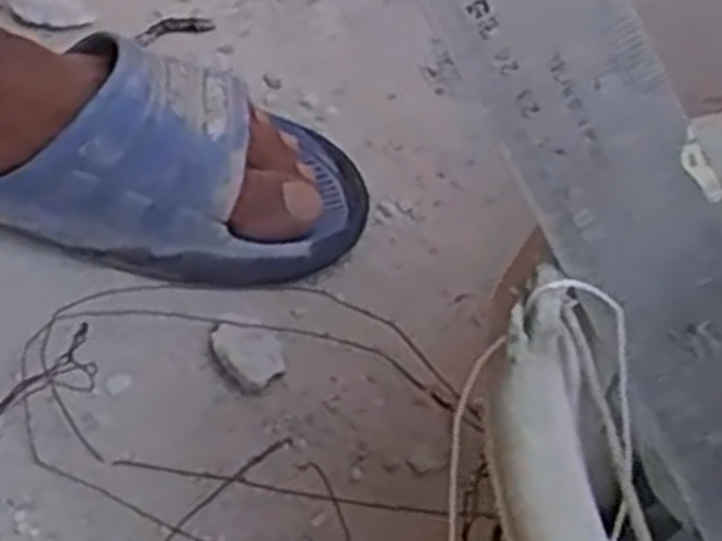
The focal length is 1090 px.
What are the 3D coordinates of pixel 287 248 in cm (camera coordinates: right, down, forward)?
(-3.1, -0.9, 44.3)

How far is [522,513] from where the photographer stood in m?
0.212

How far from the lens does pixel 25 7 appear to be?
1.834 ft

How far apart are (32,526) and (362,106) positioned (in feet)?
0.894

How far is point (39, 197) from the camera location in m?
0.428

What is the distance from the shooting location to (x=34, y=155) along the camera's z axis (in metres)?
0.425

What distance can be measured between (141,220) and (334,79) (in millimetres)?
171

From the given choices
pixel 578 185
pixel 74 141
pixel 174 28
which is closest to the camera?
pixel 578 185

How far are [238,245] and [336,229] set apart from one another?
4.5 centimetres

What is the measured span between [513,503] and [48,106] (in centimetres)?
27.8

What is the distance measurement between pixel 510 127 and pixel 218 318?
23.0 cm

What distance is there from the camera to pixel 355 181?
0.487 meters

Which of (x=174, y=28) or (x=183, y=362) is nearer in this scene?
(x=183, y=362)

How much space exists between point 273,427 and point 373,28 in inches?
11.08

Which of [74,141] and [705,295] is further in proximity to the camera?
[74,141]

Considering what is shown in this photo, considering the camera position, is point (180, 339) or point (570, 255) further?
point (180, 339)

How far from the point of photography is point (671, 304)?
247 mm

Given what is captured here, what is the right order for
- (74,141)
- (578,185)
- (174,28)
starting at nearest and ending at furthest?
(578,185)
(74,141)
(174,28)

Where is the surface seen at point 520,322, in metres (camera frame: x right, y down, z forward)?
(0.032, 0.010, 0.232)

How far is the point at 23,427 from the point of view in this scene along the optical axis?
388 millimetres

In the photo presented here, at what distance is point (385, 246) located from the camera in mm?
485

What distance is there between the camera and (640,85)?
22.7 cm

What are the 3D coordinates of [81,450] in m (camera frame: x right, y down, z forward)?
(-0.101, 0.064, 0.388)
